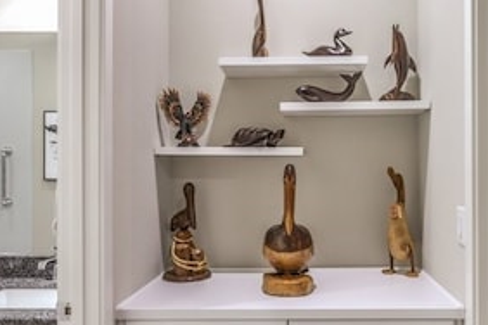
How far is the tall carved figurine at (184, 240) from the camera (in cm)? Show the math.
Edges: (185, 183), (203, 280)
Actual size: about 38.6 cm
Size in pixels = sqrt((203 - 185)^2 + (280 - 183)^2) = 99 px
Focal length: about 540 px
Distance = focal length * actual size / size in pixels = 540 * 38.6 / 99 = 210.5 cm
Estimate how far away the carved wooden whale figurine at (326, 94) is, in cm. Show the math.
Edges: (295, 93), (362, 74)
Actual size: about 27.7 cm
Size in pixels = sqrt((362 - 295)^2 + (93 - 74)^2) = 70 px
Distance = focal length * actual size / size in pixels = 540 * 27.7 / 70 = 213.7 cm
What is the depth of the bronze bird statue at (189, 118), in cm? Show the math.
Edges: (178, 91), (178, 146)
Actual size: about 22.7 cm
Size in pixels = 146 - 91 = 55 px
Distance = focal length * actual size / size in pixels = 540 * 22.7 / 55 = 222.9 cm
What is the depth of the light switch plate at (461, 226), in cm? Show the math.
Edges: (461, 205), (460, 246)
Actual size: about 12.8 cm
Size in pixels = sqrt((461 - 460)^2 + (246 - 205)^2) = 41 px
Distance = focal length * actual size / size in pixels = 540 * 12.8 / 41 = 168.6 cm
